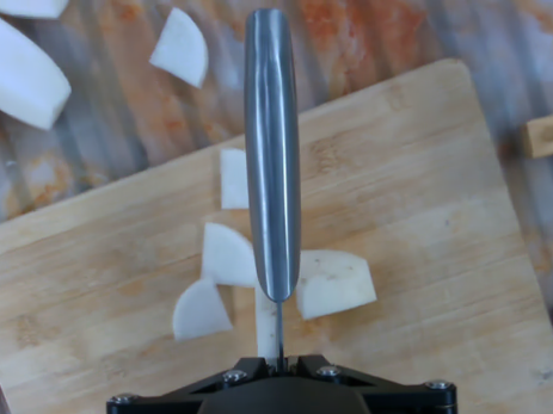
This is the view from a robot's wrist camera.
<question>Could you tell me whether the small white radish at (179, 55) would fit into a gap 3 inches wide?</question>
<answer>Yes</answer>
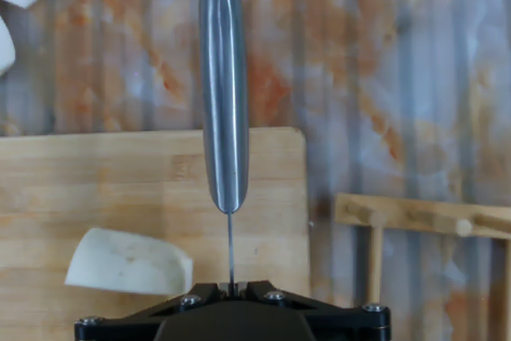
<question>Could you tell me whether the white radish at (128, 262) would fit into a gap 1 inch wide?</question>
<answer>No</answer>
